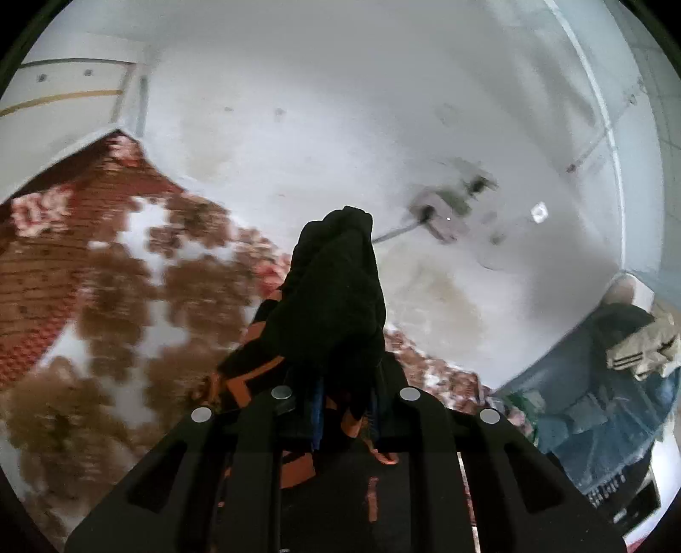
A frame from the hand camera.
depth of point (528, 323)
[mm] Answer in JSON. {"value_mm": 1017}
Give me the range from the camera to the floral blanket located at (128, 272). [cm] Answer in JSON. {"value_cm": 36.6}
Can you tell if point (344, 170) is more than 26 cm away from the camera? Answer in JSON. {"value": true}
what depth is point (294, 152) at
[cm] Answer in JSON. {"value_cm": 61.0}
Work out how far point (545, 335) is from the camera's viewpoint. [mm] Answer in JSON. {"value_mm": 1088}
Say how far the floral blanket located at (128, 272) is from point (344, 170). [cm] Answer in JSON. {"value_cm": 56.2}
